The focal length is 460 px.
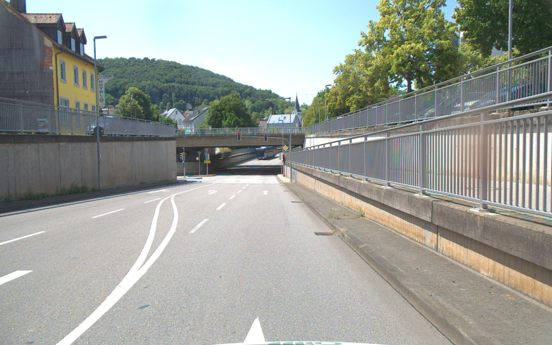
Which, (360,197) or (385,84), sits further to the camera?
(385,84)

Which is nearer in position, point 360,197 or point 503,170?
point 503,170

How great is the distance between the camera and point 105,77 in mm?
50702

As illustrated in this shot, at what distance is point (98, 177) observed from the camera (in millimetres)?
27003

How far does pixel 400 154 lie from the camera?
32.9 ft

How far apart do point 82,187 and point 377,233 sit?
1942 cm

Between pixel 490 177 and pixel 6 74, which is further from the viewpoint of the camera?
pixel 6 74

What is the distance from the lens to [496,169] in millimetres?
5913

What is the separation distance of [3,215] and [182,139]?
65938mm

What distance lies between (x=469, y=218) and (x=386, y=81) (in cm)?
2678

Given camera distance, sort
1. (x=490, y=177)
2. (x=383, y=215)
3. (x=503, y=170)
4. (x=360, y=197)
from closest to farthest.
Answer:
(x=503, y=170), (x=490, y=177), (x=383, y=215), (x=360, y=197)

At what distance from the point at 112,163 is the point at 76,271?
78.8ft

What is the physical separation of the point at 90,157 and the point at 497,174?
2411 cm

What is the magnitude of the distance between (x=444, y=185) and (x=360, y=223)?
415 centimetres

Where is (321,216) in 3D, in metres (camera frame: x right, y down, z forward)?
(1.28, 1.39, 14.44)

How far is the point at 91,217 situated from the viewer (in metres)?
14.0

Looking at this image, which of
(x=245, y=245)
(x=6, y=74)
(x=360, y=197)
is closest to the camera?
(x=245, y=245)

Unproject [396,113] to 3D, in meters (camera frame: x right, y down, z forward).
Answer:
(5.79, -2.64, 23.09)

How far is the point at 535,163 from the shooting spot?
16.4ft

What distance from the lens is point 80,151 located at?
2440 centimetres

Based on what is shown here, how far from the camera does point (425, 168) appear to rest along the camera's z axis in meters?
8.48

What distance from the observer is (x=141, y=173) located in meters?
36.1

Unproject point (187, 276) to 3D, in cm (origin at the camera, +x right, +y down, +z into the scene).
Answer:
(-134, 147, 668)
